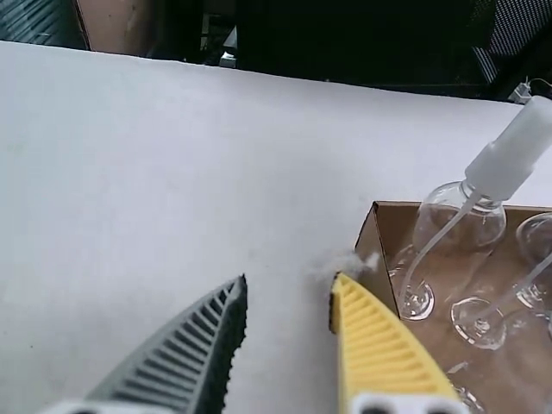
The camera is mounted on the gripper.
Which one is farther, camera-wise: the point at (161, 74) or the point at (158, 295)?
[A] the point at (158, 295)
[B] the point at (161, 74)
B

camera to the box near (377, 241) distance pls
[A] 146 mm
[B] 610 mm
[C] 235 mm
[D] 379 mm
C

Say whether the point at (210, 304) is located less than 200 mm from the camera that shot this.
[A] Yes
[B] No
A

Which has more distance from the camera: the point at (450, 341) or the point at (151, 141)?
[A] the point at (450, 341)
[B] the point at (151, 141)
B

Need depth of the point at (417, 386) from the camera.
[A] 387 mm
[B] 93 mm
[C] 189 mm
B

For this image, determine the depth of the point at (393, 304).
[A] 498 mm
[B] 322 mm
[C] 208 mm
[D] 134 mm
C

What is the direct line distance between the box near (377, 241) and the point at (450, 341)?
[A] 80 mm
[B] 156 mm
A

